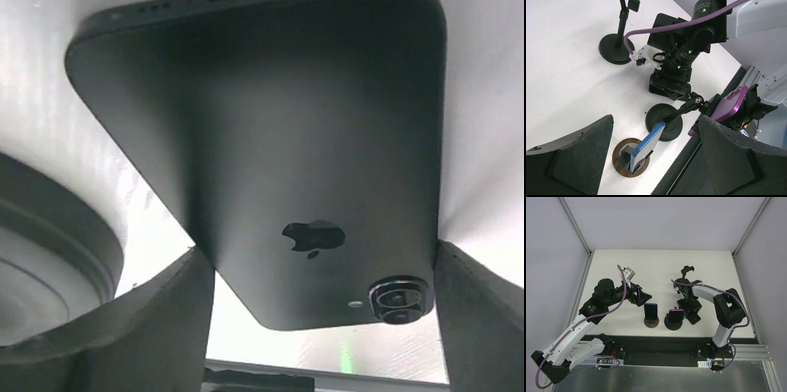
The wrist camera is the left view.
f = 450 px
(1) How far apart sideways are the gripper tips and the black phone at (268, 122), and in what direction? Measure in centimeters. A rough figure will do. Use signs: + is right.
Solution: -1
